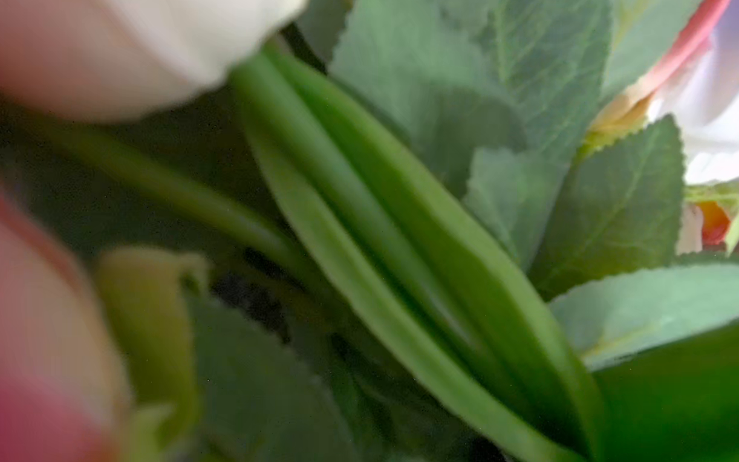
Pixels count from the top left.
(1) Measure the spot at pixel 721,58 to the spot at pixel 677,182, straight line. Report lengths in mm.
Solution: Approximately 38 millimeters
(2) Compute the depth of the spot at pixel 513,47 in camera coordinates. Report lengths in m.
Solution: Approximately 0.061 meters
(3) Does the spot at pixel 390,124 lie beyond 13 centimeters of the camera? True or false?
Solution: False
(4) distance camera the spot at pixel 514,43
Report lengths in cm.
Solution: Approximately 6.1 centimeters
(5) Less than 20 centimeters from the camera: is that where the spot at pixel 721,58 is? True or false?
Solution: True
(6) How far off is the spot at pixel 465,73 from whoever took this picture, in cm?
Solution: Approximately 6.2 centimeters
